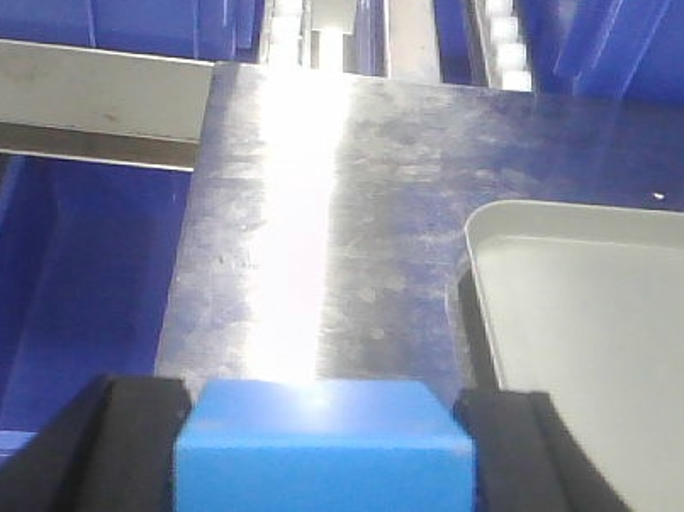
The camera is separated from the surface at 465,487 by 9.5 cm.
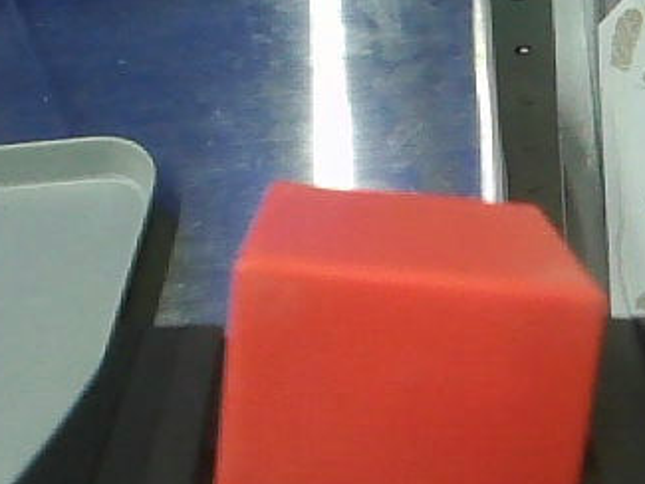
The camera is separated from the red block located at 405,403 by 9.6 cm.
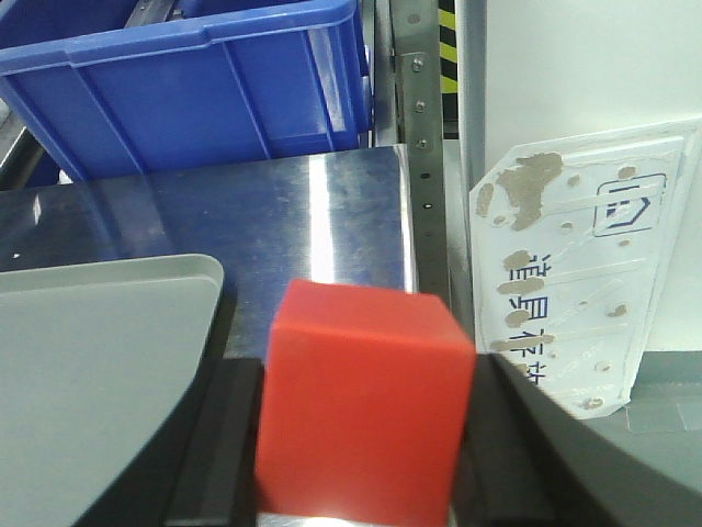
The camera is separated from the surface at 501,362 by 11.4 cm.
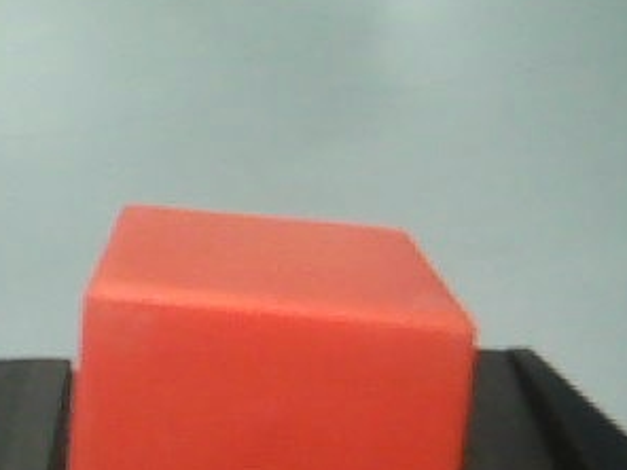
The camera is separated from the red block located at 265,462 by 9.2 cm.
